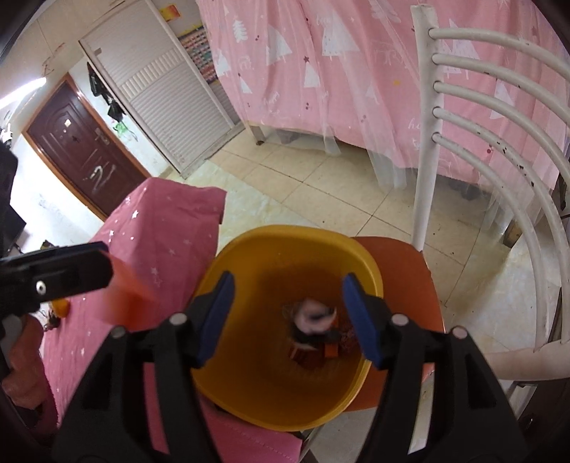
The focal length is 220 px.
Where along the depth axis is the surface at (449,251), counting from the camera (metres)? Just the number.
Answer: 0.73
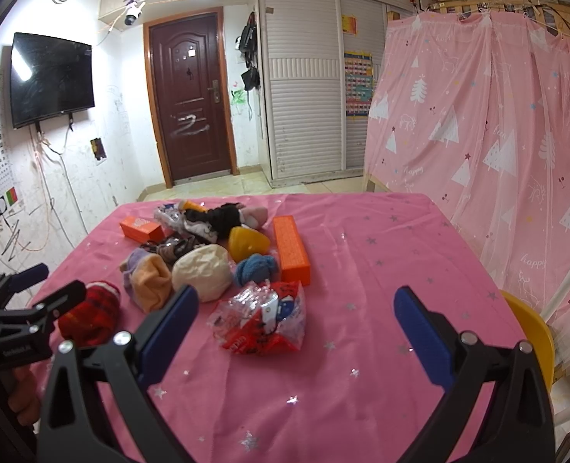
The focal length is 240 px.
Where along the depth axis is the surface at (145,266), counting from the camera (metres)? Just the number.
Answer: 0.18
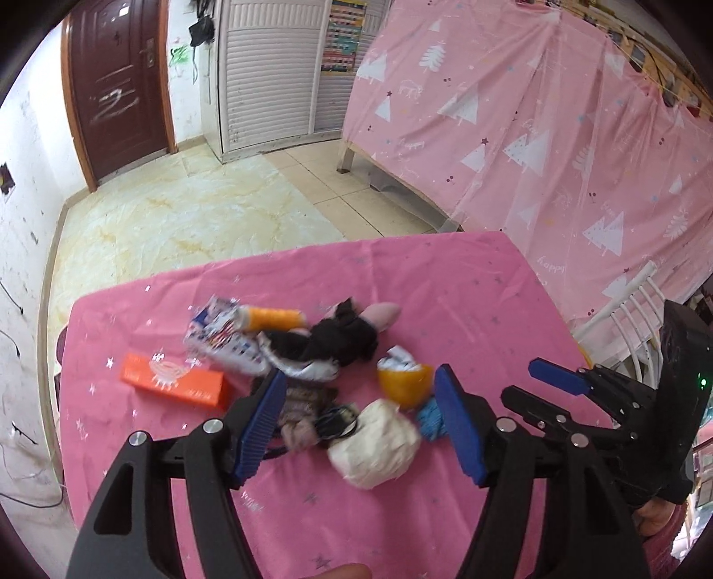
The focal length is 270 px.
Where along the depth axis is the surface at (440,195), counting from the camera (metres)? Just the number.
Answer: 1.26
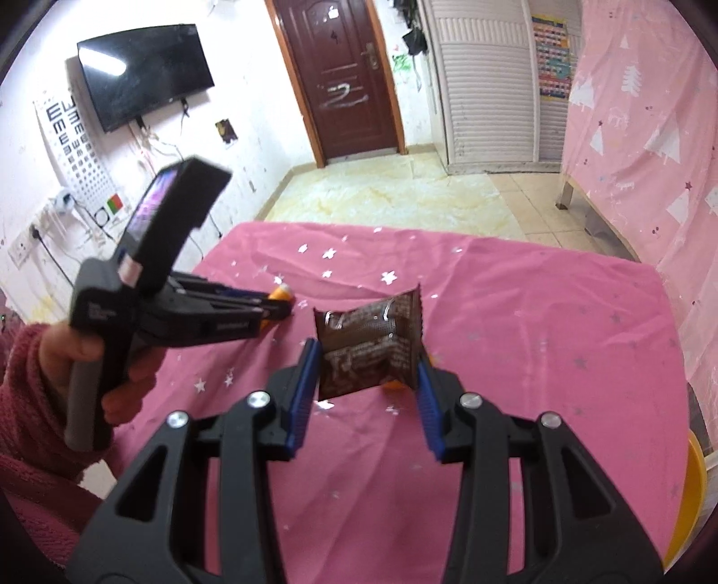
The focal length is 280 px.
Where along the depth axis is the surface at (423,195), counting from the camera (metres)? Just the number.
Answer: 1.83
